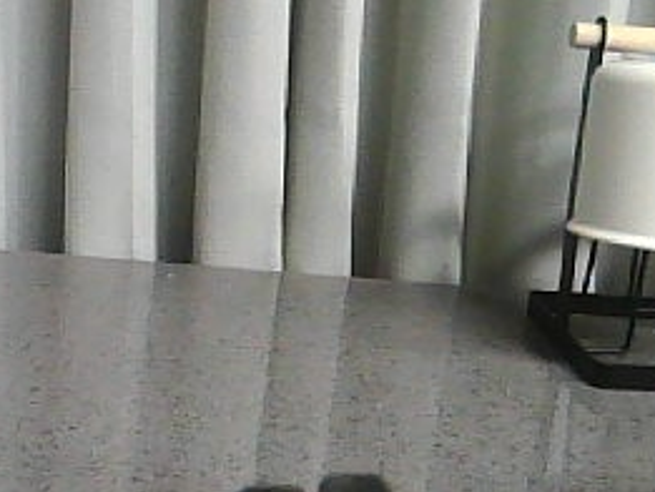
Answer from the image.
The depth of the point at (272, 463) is 49.0cm.
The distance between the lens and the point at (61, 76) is 76.4cm.
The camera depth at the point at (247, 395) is 55.9cm.
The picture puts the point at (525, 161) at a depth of 77.0cm.
